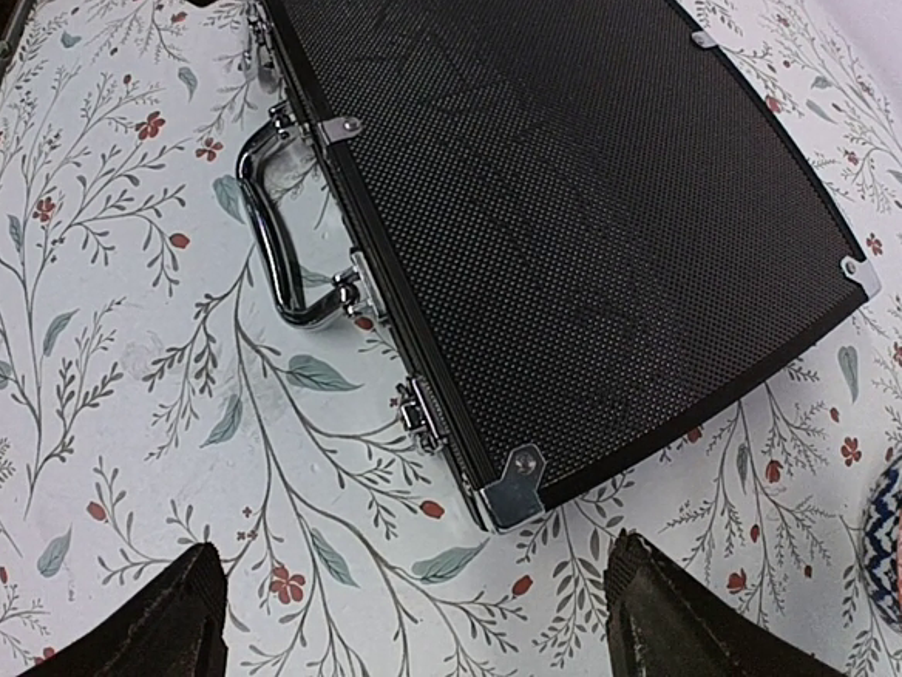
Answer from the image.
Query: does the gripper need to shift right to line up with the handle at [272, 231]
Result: no
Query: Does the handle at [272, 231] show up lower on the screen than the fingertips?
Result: no
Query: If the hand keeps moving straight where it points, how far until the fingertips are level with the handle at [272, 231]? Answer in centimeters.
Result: ~16 centimeters
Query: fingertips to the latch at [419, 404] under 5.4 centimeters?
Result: no
